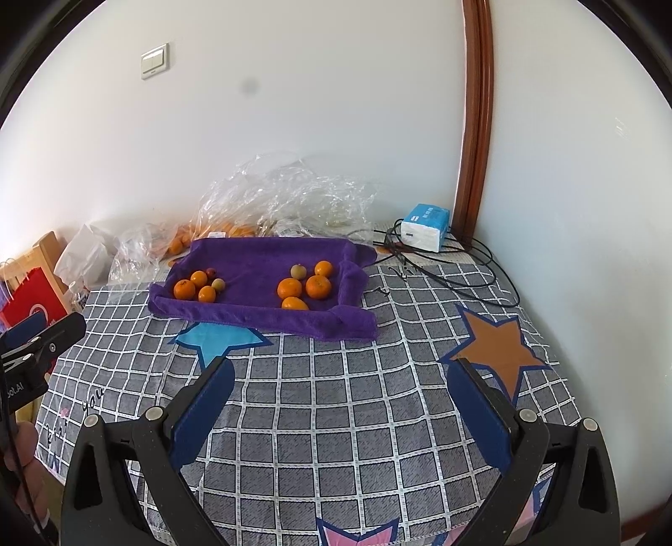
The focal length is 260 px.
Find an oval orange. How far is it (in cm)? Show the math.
Location: (318, 287)
Endpoints: (305, 287), (331, 287)
Apparent size = 331 − 305 = 26 px
True size ≈ 4.0 cm
Depth = focal length × true size / apparent size = 260 × 4.0 / 26 = 40.0 cm
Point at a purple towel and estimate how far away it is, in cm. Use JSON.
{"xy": [253, 266], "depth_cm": 49.3}
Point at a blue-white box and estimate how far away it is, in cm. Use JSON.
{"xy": [425, 224], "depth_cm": 51.9}
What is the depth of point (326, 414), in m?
0.269
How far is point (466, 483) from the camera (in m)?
0.188
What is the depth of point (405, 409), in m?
0.266
